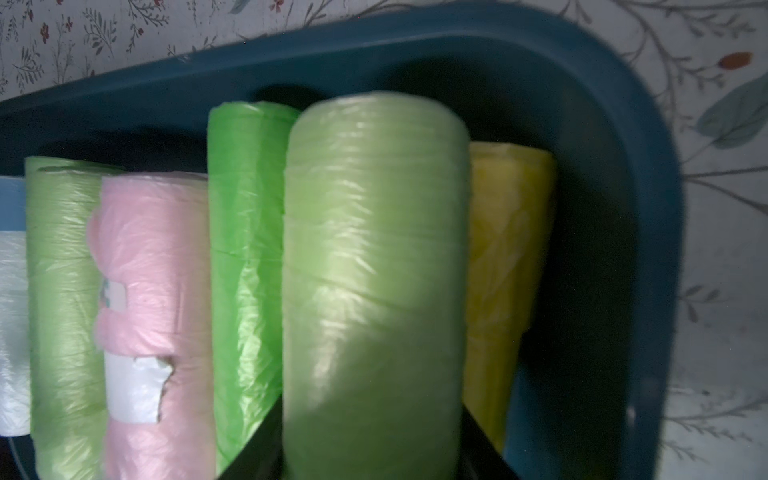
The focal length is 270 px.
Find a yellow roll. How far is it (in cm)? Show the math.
Location: (511, 249)
Endpoints: (505, 436), (513, 144)
Apparent size = sqrt((513 - 505)^2 + (436 - 144)^2) = 292 px
Actual size ≈ 9.8 cm
Distance = focal length * actual size / apparent size = 270 * 9.8 / 292 = 9.1 cm
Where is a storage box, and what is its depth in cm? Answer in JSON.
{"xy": [602, 167], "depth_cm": 6.5}
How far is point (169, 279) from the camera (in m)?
0.094
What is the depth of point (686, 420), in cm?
11.1
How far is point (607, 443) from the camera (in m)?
0.064
